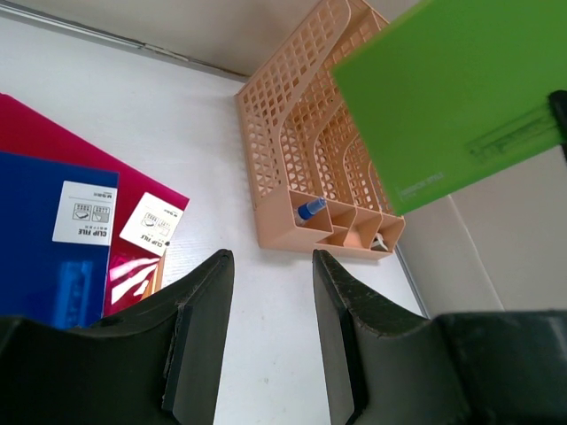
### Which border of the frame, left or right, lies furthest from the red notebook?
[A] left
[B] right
B

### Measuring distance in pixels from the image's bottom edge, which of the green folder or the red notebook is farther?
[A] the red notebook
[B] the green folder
B

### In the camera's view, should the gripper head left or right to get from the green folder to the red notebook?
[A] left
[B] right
A

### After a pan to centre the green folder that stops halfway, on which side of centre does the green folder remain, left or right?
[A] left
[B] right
B

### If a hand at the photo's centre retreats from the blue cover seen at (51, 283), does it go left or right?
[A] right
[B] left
A

